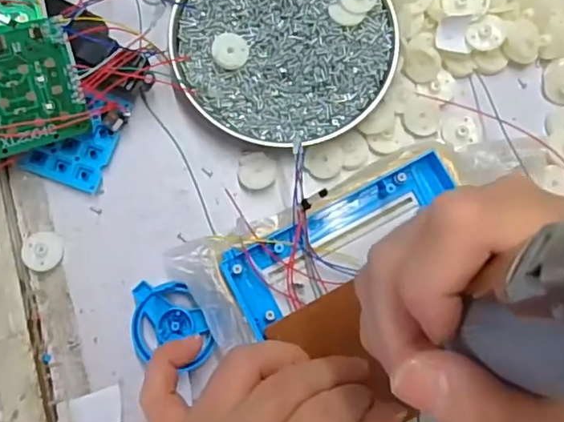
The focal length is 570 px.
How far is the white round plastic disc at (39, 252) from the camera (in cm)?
33.8
